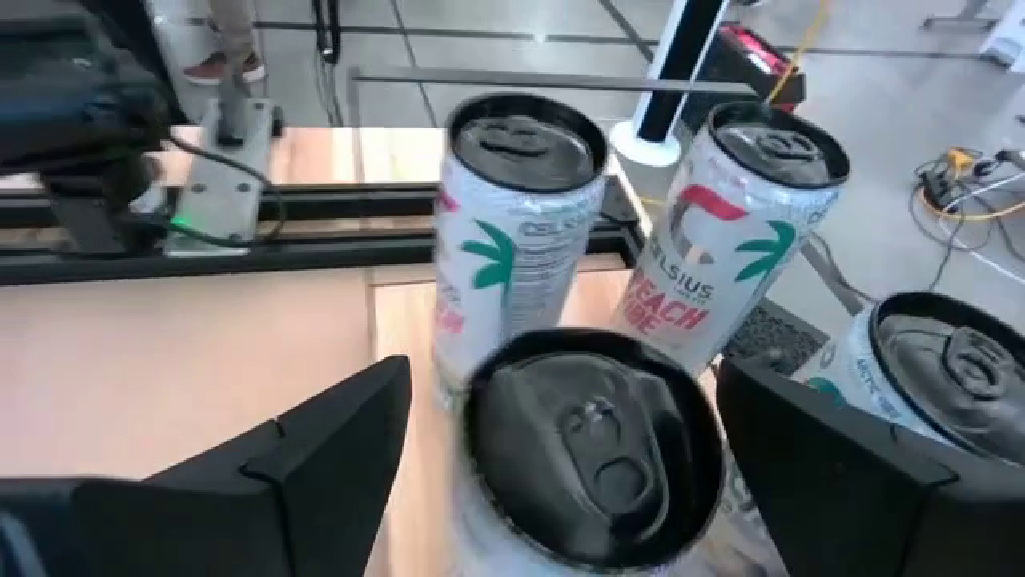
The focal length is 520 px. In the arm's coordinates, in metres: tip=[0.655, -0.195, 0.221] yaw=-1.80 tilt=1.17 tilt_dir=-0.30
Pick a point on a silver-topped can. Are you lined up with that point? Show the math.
Silver-topped can: pixel (593, 449)
Going straight down, the gripper lands at: (570, 379)
Gap right in the image ~ 0.003 m
Gap up in the image ~ -0.017 m
Image right, in the arm's axes = (cos(yaw), sin(yaw)) = (cos(-1.80), sin(-1.80)) = (-0.227, -0.974)
Image up, in the arm's axes = (-sin(yaw), cos(yaw)) = (0.974, -0.227)
Move = gap right * image right + gap up * image up = 0.003 * (-0.227, -0.974) + (-0.017) * (0.974, -0.227) = (-0.017, 0.001) m
Target = tip + move = (0.655, -0.195) + (-0.017, 0.001) = (0.638, -0.194) m
Distance to move = sqrt((-0.017)**2 + 0.001**2) = 0.017 m
Lined up (within 0.02 m)? 0.017 < 0.02, so yes
